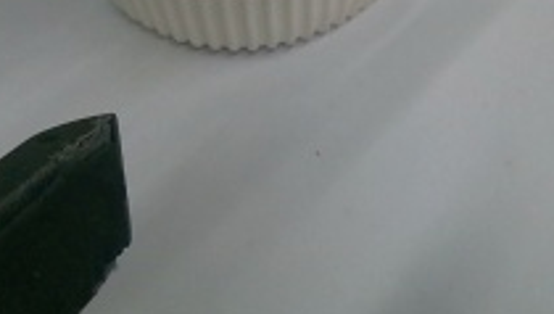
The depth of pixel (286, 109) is 21 cm.
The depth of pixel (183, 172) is 20 cm.
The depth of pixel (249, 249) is 18 cm.
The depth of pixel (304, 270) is 18 cm.
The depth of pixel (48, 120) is 22 cm.
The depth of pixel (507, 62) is 22 cm.
